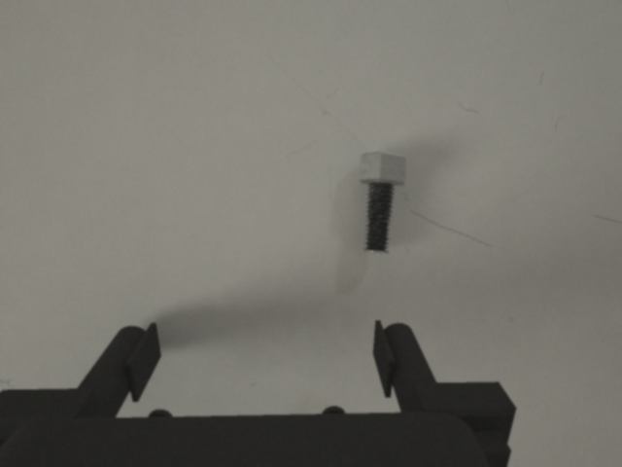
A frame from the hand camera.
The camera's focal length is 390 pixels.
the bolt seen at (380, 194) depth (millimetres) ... 137
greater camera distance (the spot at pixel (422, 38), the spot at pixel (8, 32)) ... spot at pixel (422, 38)
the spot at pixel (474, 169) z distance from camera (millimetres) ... 159
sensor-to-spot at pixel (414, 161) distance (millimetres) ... 152
